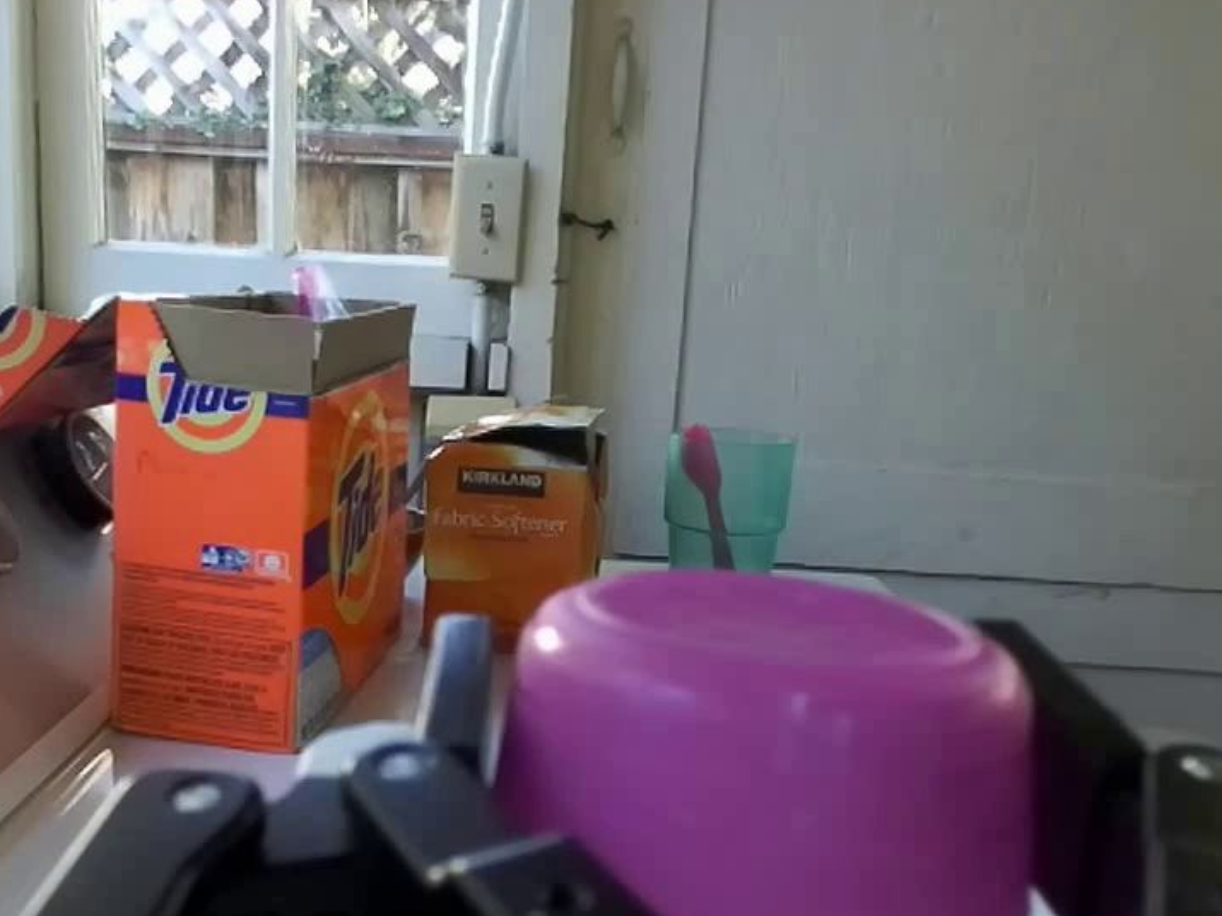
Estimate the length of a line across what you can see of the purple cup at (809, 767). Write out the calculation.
Physical size ≈ 5.4 cm
Edge pixels: (507, 757), (1033, 775)
Apparent size = √((1033 - 507)² + (775 - 757)²) = 526 px
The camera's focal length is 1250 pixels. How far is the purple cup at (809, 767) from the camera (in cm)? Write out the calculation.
Depth = focal length × physical size / apparent size = 1250 × 5.4 / 526 = 12.8 cm
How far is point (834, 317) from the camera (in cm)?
123.2
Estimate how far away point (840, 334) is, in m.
1.235
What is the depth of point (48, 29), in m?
1.205
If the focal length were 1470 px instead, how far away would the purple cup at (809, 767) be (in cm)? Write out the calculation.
Depth = focal length × physical size / apparent size = 1470 × 5.4 / 526 = 15.1 cm
